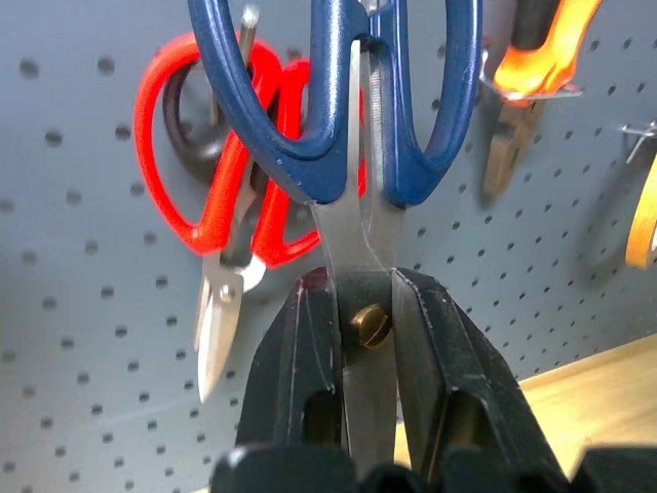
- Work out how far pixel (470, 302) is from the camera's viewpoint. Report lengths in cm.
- 28.6 cm
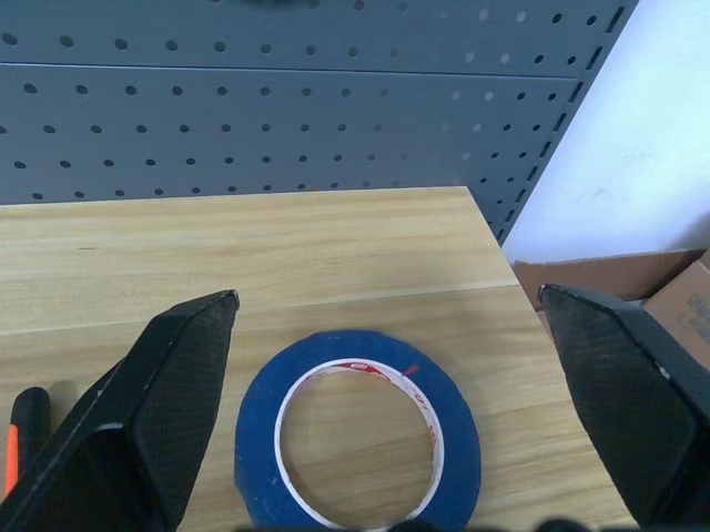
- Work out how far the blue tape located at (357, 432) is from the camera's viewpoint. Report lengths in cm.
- 21.2 cm
